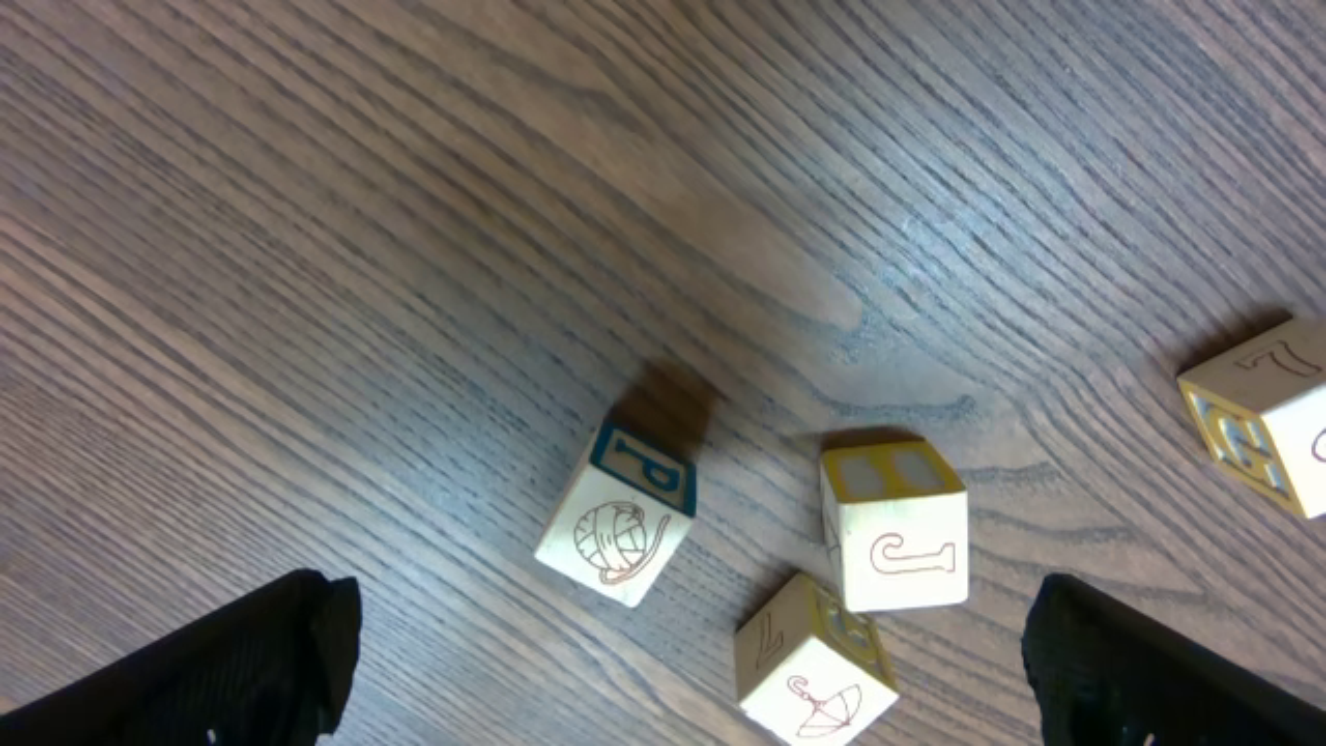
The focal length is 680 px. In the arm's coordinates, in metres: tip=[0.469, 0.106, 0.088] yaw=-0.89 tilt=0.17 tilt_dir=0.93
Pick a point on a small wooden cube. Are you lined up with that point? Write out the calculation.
Small wooden cube: at (896, 494)
Spot straight below the gripper: (677, 402)
Error right in the image ≈ 0.052 m
Error up in the image ≈ -0.012 m
Image right, in the arm's axes = (cos(yaw), sin(yaw)) = (cos(-0.89), sin(-0.89)) = (0.629, -0.777)
Image up, in the arm's axes = (-sin(yaw), cos(yaw)) = (0.777, 0.629)
Move = error right · image right + error up · image up = 0.052 · (0.629, -0.777) + (-0.012) · (0.777, 0.629) = (0.023, -0.048) m
New position = tip + move = (0.469, 0.106) + (0.023, -0.048) = (0.492, 0.058) m
Distance to move = √(0.023² + (-0.048)²) = 0.053 m
Lined up (within 0.02 m)? 0.053 ≥ 0.02, so no
